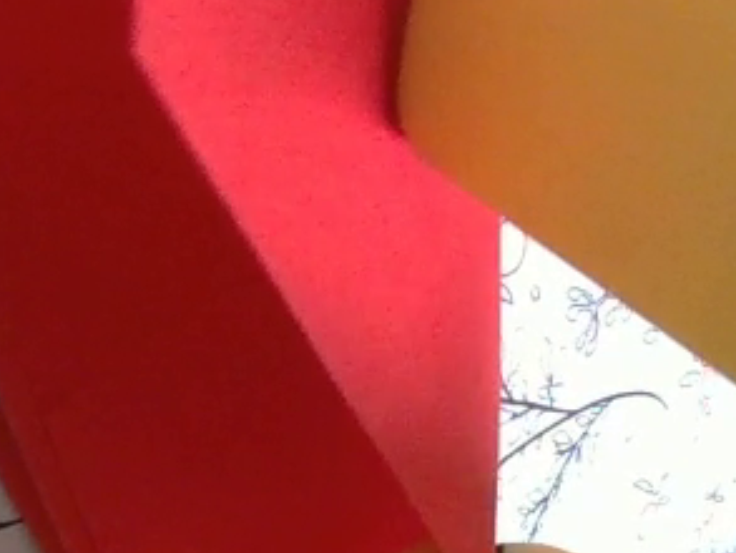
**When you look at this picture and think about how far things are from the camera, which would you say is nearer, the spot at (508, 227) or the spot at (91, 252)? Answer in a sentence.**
Between the spot at (91, 252) and the spot at (508, 227), the nearer to the camera turns out to be the spot at (91, 252).

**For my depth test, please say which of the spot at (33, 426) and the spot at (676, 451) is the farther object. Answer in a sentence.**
Of the spot at (33, 426) and the spot at (676, 451), the more distant from the viewpoint is the spot at (676, 451).

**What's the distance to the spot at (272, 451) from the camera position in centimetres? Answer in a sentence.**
The camera's distance to the spot at (272, 451) comes out to 8.5 centimeters.

